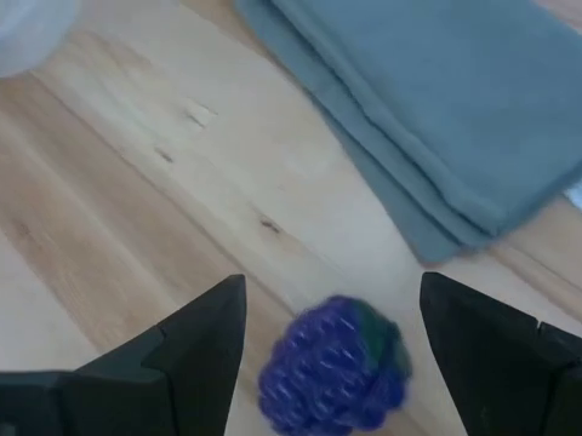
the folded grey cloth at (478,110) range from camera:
7.1 inches
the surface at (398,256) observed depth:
7.2 inches
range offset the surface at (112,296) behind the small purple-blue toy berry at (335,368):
2.7 inches
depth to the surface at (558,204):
7.0 inches
